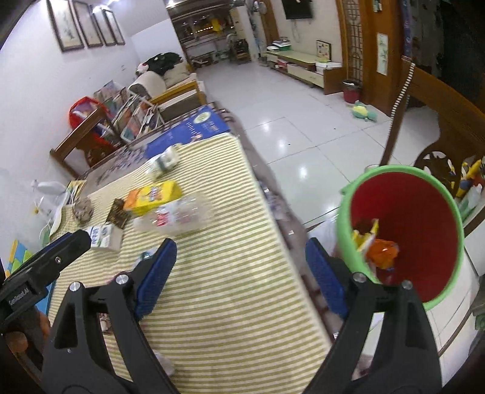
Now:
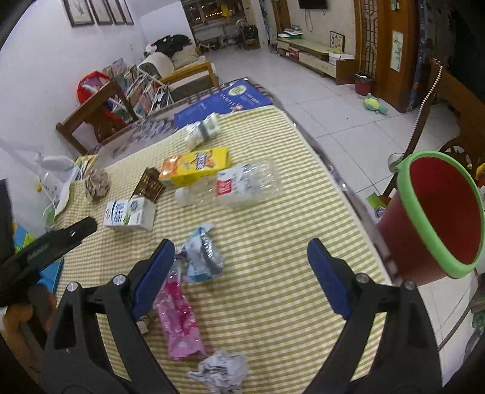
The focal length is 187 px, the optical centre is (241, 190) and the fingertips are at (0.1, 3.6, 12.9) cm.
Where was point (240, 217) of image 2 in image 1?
[181, 244]
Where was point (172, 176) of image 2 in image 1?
[133, 207]
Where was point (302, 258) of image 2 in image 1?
[225, 284]
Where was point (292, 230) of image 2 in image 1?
[220, 257]
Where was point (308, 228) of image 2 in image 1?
[234, 256]
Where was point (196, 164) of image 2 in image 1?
[149, 197]
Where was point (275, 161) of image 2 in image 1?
[218, 192]
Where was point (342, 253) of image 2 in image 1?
[264, 283]
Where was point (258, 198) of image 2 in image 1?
[194, 228]
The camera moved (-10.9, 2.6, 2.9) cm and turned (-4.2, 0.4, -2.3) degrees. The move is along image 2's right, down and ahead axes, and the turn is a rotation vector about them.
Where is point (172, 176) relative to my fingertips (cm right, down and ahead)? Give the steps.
Same point in image 1: (133, 207)
Lens distortion: too large to triangulate
Estimated depth ≈ 31.9 cm
Right of the camera ≈ -12.3 cm
Down from the camera ≈ -2.5 cm
From the fingertips = (right, down, depth) − fingertips = (-12.3, -2.5, 31.9) − (0.1, 3.6, 12.9) = (-12.4, -6.1, 19.0) cm
If I closed now, would that point be between the fingertips? no
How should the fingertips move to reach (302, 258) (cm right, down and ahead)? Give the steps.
Same point in image 1: (225, 284)
Lens distortion: too large to triangulate
Estimated depth ≈ 22.3 cm
Right of the camera ≈ 8.0 cm
Down from the camera ≈ 8.9 cm
From the fingertips = (right, down, depth) − fingertips = (8.0, 8.9, 22.3) − (0.1, 3.6, 12.9) = (7.9, 5.3, 9.4) cm
If I closed now, would that point be between the fingertips? no
